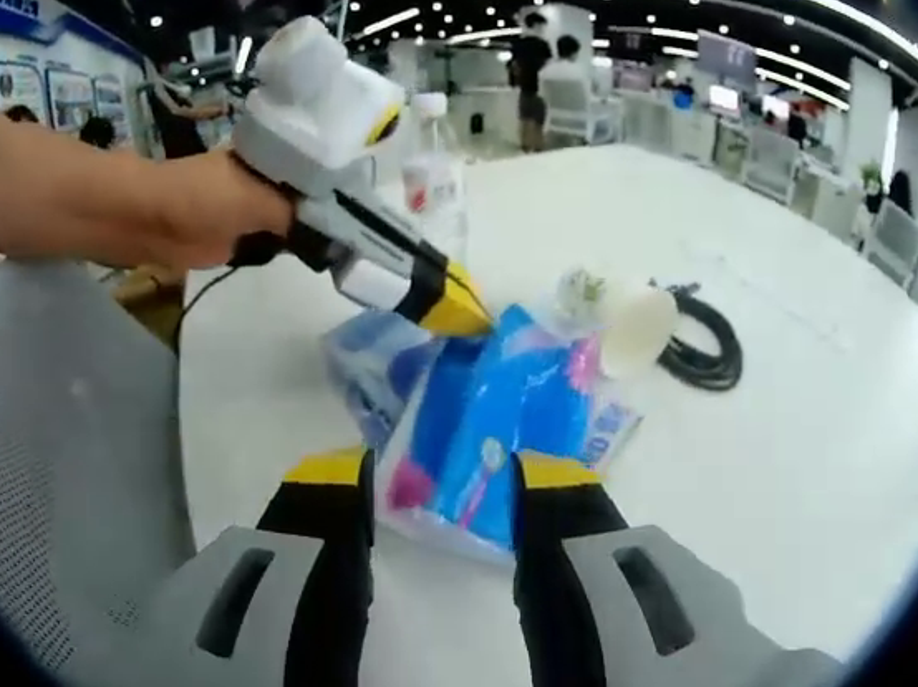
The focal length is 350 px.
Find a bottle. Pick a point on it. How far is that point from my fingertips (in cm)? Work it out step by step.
Where the fingertips would meet: at (467, 442), depth ≈ 12.8 cm
Bottle: at (433, 172), depth ≈ 30.1 cm
Ahead = object depth - fingertip depth = 30.1 - 12.8 = 17.3 cm
Right of the fingertips ≈ -1.6 cm
Down from the fingertips ≈ -16.8 cm
Straight-line distance = √(ahead² + right² + down²) = √(17.3² + (-1.6)² + (-16.8)²) = 24.2 cm
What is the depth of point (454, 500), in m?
0.131
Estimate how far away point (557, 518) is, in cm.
6.9
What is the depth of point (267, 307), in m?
0.330
